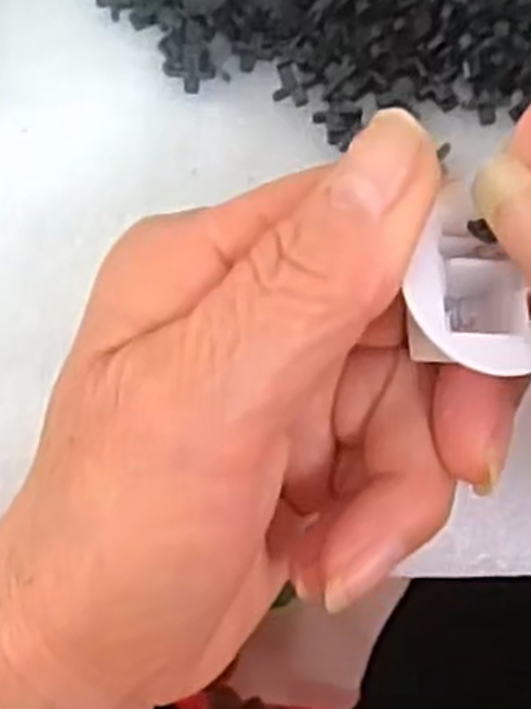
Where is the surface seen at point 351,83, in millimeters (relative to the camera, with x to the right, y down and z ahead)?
(19, -62, 243)

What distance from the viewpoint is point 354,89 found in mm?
243

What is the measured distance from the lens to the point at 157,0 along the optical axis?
24.5cm

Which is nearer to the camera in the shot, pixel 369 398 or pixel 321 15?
pixel 369 398

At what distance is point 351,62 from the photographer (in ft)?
0.80

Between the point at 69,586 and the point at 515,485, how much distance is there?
112mm

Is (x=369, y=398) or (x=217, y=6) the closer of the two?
(x=369, y=398)

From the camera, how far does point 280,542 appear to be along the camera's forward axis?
205 millimetres

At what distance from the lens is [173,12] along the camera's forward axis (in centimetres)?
24.4

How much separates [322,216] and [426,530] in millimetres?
61

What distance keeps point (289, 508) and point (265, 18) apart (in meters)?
0.12

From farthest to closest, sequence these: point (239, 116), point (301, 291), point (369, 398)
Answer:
point (239, 116) > point (369, 398) > point (301, 291)

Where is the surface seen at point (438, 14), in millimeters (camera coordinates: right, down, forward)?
(39, -78, 245)

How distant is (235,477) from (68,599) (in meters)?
0.03

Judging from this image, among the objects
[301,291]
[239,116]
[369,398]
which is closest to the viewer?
[301,291]

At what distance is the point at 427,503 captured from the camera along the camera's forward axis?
7.30 inches

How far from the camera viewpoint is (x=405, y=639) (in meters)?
0.56

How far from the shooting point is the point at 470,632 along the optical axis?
0.52 m

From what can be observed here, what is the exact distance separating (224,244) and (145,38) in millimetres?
95

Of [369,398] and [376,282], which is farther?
[369,398]

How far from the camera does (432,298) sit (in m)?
0.17

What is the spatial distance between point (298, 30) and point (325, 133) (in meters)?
0.03

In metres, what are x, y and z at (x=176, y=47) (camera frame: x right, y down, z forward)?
(-0.021, -0.072, 0.244)
